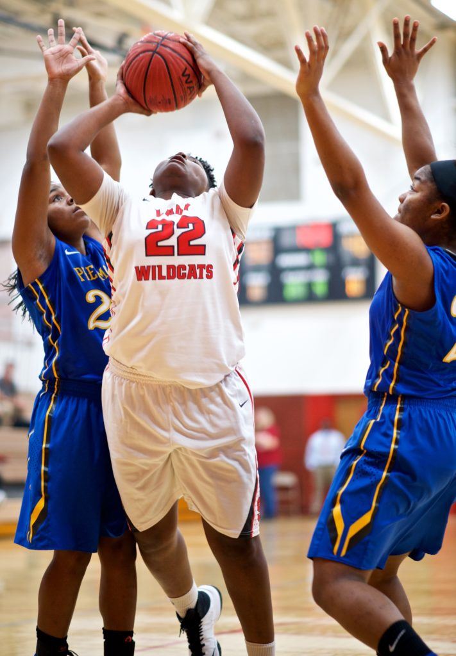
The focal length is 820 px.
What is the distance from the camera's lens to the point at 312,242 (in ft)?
51.8

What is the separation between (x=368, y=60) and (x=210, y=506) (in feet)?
50.1

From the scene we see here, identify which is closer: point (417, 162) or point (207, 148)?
point (417, 162)

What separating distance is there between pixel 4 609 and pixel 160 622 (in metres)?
1.25

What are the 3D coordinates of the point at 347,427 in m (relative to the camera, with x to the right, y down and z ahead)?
(2.46, 2.05, 16.92)

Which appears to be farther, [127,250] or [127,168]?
[127,168]

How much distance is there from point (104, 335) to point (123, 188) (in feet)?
1.99

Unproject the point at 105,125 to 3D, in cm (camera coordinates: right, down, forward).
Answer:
(-50, -82, 335)

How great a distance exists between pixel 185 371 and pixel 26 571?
555cm

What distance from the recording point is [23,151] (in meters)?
18.1

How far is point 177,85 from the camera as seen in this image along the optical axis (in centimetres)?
329

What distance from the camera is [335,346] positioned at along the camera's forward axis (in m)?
16.7

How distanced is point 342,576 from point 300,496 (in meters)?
14.6

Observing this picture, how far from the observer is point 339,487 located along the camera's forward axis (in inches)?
111

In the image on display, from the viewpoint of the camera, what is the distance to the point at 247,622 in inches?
125

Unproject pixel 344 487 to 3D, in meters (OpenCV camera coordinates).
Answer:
(0.40, 0.54, 2.81)

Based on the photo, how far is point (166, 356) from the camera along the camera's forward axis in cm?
305

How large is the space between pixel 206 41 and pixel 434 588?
7.37m

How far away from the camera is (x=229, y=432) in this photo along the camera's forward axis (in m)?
3.11

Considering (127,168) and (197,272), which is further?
(127,168)

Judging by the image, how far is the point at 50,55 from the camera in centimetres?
340
